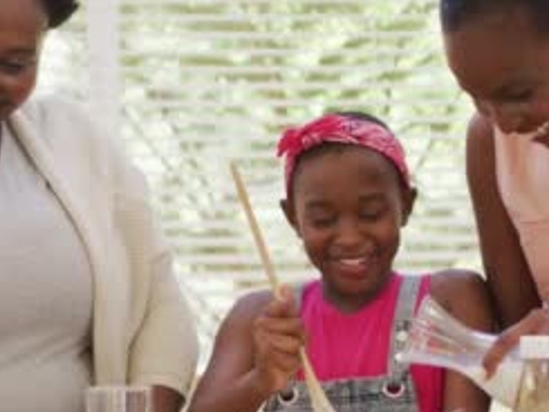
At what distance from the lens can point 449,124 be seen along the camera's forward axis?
170 inches

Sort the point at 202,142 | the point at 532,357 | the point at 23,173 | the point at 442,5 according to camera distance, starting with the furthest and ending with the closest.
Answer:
1. the point at 202,142
2. the point at 23,173
3. the point at 442,5
4. the point at 532,357

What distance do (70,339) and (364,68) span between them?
229 cm

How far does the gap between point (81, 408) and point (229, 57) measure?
232cm

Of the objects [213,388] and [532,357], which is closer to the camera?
[532,357]

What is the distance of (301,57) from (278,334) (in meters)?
2.55

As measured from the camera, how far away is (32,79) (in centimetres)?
212

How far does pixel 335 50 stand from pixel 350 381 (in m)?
2.28

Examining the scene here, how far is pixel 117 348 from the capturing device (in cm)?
215

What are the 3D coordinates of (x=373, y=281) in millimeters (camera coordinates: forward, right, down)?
(2208, 134, 102)

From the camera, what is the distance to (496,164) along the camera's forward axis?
6.97ft

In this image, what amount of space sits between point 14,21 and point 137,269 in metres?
0.39

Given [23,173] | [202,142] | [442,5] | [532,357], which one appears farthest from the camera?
[202,142]

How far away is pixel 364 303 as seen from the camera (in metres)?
2.24

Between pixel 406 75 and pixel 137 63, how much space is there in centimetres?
71

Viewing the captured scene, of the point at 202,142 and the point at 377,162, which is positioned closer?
the point at 377,162

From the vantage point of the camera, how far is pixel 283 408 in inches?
81.7

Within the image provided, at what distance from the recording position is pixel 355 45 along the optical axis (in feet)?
14.2

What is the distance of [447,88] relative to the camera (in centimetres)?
432

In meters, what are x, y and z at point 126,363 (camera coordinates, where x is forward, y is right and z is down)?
(2.19, -0.20, 0.21)

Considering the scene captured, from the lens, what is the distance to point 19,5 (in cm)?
209

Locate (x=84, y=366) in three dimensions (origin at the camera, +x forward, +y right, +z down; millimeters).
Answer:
(2160, -252, 212)

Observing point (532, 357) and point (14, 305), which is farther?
point (14, 305)
